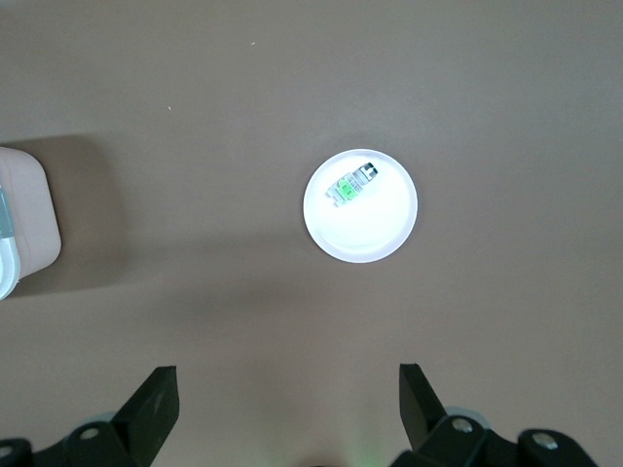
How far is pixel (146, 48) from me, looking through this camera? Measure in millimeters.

roughly 587 mm

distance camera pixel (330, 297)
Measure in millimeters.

roughly 651 mm

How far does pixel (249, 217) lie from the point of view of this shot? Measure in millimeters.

roughly 630 mm

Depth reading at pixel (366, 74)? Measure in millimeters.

roughly 591 mm

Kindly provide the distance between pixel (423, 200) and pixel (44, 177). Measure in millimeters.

roughly 627 mm

